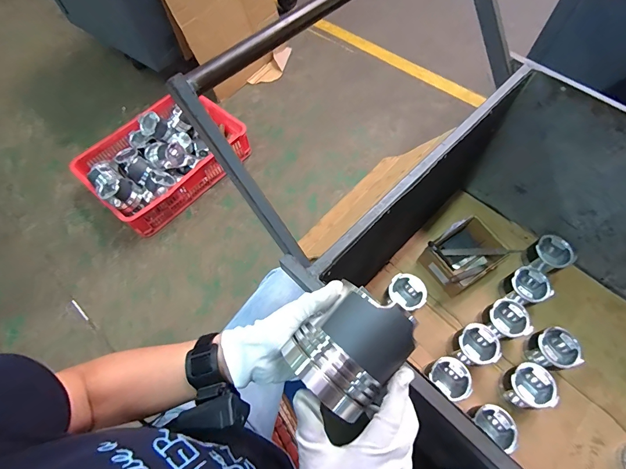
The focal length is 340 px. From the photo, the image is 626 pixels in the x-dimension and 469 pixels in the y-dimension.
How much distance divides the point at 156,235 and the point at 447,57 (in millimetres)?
1900

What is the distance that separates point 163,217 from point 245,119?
0.646 m

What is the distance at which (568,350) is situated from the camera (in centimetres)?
82.4

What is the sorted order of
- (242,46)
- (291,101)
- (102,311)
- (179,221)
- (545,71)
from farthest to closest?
(291,101) → (179,221) → (102,311) → (545,71) → (242,46)

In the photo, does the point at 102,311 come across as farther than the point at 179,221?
No

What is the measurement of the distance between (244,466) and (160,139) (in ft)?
4.469

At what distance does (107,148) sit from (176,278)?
661 millimetres

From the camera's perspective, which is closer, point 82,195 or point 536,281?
point 536,281

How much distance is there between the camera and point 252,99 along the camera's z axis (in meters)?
1.687

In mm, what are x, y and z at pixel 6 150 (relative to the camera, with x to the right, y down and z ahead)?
(-1384, -383, 1518)

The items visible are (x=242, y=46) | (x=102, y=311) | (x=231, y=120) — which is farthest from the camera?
(x=231, y=120)

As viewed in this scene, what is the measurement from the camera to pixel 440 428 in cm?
88.8

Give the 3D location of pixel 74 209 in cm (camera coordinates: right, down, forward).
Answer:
(-99.3, -10.5, 139.6)

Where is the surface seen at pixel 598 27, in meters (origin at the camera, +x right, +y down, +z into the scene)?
(0.848, -0.616, 0.997)

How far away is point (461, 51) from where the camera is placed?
195.6cm

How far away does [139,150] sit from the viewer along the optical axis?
55.94 inches

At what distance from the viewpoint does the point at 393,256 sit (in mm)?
1059

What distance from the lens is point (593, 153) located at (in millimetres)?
768

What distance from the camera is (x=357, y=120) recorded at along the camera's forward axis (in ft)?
5.273

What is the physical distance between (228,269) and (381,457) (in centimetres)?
105.1

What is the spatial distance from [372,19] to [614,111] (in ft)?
5.802

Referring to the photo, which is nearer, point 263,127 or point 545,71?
point 545,71

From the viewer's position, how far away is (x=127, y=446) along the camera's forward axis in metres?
0.248
